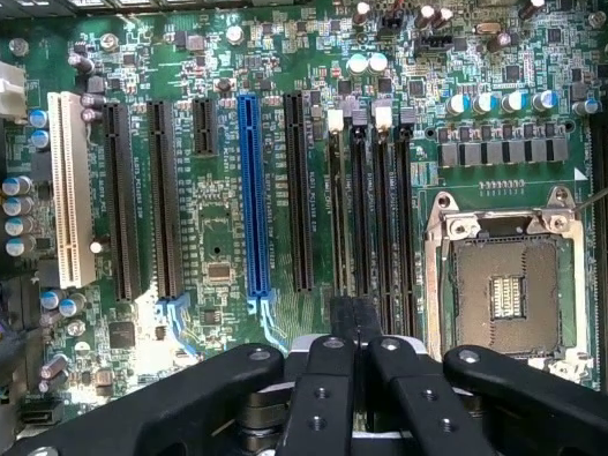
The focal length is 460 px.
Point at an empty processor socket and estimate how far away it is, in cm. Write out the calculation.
Position in the image: (509, 289)
Opposite edges: (456, 298), (556, 295)
Span in pixels = sqrt((556 - 456)**2 + (298 - 295)**2) = 100 px
Actual span ~ 4.9 cm
Distance = focal length * actual span / span in pixels = 460 * 4.9 / 100 = 22.5 cm
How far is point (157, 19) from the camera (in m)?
0.211
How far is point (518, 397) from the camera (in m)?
0.090
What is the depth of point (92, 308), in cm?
21.4
